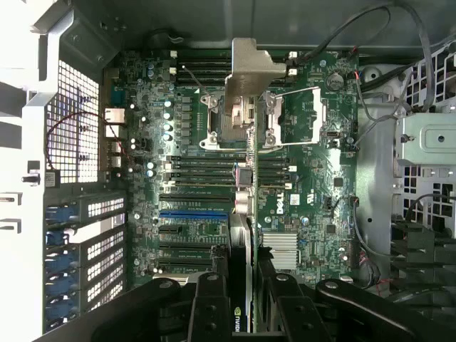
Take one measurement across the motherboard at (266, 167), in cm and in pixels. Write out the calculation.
True size ~ 28.1 cm
Opposite edges: (128, 168), (355, 167)
Apparent size = sqrt((355 - 128)**2 + (168 - 167)**2) = 227 px
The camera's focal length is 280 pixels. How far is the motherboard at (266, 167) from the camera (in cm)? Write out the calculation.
Distance = focal length * true size / apparent size = 280 * 28.1 / 227 = 34.7 cm
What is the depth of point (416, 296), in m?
0.274
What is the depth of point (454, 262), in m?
0.266
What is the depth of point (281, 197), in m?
0.347
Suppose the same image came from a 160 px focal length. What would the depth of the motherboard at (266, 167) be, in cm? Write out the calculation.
Distance = focal length * true size / apparent size = 160 * 28.1 / 227 = 19.8 cm
